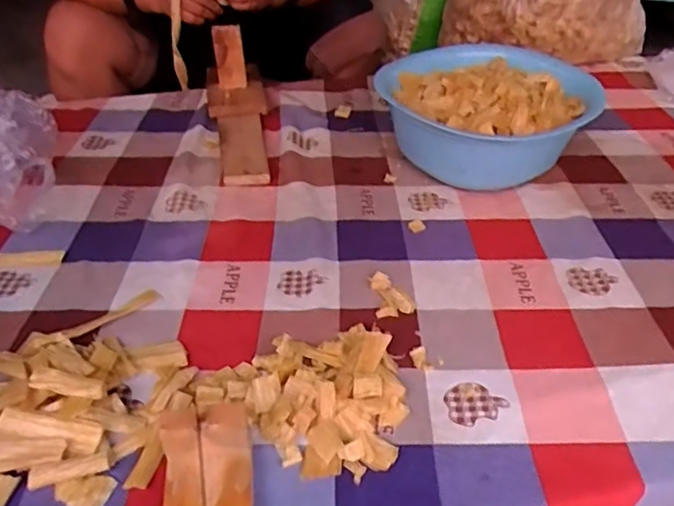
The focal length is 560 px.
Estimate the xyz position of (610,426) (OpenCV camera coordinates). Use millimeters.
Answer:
(223, 141, 453)

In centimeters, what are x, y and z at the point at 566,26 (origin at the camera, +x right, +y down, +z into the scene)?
(39.0, -38.5, 94.4)

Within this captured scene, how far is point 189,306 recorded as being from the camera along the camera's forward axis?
0.564 metres

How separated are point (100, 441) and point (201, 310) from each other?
0.162 m

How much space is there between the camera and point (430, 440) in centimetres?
44.8

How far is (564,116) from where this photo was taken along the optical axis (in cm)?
69.2

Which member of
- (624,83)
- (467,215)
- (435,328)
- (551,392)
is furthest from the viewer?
(624,83)

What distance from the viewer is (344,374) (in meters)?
0.476

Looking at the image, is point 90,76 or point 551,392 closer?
point 551,392

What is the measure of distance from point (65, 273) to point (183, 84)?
525mm

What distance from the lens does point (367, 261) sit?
609mm

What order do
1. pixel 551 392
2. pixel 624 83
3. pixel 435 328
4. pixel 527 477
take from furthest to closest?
pixel 624 83 > pixel 435 328 > pixel 551 392 > pixel 527 477

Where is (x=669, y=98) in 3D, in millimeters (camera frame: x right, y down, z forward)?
(532, -248, 889)

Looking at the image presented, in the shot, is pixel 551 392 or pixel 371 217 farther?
pixel 371 217

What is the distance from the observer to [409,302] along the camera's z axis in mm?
562

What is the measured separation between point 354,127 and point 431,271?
0.342 meters

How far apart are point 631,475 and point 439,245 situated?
11.59 inches

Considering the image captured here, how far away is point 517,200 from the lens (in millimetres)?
693

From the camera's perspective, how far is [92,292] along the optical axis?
1.899ft

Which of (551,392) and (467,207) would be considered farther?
(467,207)

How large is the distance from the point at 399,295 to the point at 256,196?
0.253 meters

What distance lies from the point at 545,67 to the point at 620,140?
15.7 cm

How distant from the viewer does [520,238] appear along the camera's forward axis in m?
0.638
